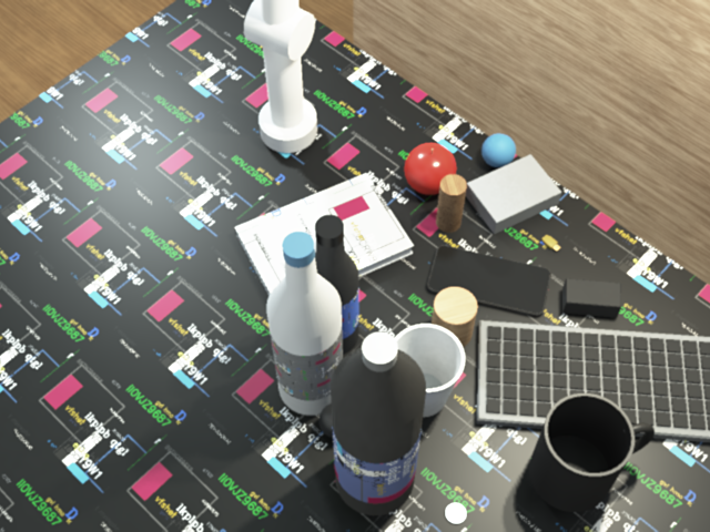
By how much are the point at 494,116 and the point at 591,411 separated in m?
0.88

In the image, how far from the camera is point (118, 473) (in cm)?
112.8

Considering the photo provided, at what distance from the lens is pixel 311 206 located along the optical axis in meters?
1.30

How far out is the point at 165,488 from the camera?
3.671ft

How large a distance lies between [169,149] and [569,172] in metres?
0.76

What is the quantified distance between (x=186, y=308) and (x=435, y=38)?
823 millimetres

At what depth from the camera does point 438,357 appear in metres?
1.16

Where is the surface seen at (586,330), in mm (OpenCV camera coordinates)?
(275, 77, 1207)

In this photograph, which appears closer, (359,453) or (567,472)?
(359,453)

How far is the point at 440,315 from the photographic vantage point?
116.1 centimetres

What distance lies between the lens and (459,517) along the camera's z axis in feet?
3.61

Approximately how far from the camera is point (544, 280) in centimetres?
125.1

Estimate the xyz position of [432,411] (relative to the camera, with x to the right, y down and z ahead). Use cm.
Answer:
(8.7, 16.6, 115.0)

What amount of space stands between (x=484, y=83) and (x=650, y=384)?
0.80 metres

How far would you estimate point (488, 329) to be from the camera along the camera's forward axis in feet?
3.95

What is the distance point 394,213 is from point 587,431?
1.237 feet

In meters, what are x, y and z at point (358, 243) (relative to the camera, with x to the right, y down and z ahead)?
(0.005, -0.029, 1.270)

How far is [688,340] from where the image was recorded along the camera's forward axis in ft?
3.93

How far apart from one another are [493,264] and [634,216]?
582mm
